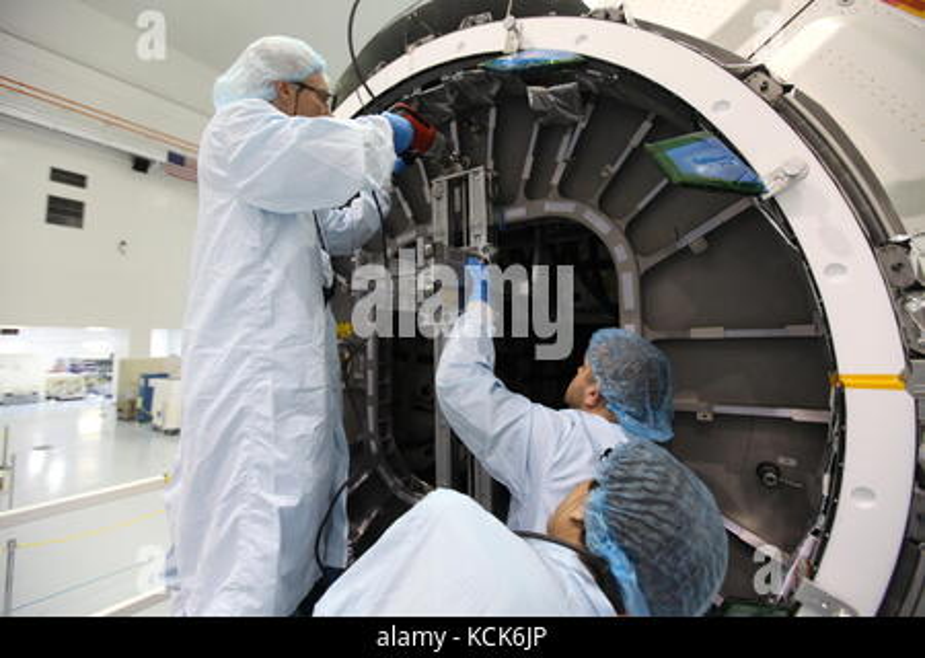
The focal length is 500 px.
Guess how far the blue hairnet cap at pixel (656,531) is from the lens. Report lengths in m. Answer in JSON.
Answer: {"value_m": 0.83}
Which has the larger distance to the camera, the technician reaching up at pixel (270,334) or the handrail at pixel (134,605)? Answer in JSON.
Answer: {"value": "handrail"}
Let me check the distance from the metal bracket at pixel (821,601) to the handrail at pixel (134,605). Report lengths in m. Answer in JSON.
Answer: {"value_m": 2.49}
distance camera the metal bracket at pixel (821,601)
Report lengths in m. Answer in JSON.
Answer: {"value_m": 1.01}
